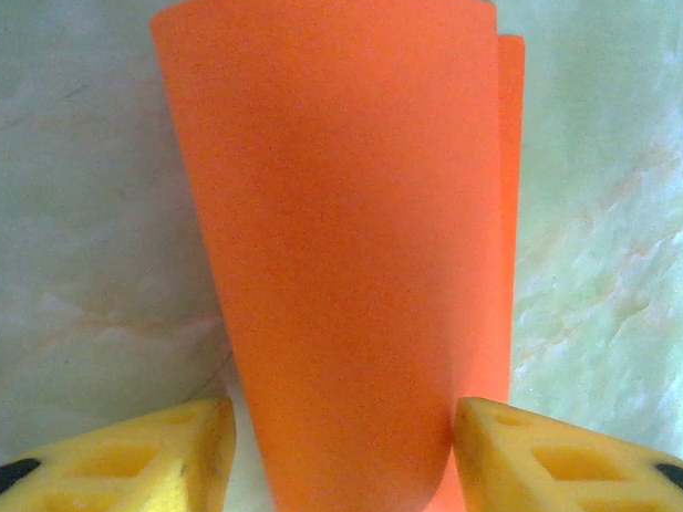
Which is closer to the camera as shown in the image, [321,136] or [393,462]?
[321,136]

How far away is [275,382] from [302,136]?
0.048m

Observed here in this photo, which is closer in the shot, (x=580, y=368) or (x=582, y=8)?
(x=582, y=8)

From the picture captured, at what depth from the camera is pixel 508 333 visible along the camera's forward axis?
13.6cm

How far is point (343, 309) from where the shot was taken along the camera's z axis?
84 millimetres

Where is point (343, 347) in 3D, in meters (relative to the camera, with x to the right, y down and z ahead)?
(0.000, 0.018, 0.086)

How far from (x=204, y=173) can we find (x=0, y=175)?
0.098 ft

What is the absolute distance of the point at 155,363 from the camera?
85 mm

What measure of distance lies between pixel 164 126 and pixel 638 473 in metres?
0.091

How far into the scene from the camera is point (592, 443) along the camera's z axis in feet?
0.230

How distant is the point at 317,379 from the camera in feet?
0.283

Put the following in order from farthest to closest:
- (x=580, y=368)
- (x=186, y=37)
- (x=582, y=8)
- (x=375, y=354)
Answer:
(x=580, y=368) > (x=582, y=8) > (x=375, y=354) > (x=186, y=37)

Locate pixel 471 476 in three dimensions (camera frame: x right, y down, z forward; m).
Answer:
(0.025, 0.043, 0.084)

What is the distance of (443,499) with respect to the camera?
0.108 m

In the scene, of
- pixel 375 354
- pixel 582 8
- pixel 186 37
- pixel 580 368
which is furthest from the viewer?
pixel 580 368

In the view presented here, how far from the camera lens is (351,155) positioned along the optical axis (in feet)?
0.254

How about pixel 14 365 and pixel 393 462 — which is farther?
pixel 393 462

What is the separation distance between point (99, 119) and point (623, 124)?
15.1cm

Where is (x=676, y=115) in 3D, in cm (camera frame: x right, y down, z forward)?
(12.1, -5.1, 15.6)

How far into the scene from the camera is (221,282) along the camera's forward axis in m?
0.082

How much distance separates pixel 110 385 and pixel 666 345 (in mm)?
231

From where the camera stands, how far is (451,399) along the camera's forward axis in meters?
0.105

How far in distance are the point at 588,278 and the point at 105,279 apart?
0.151 metres
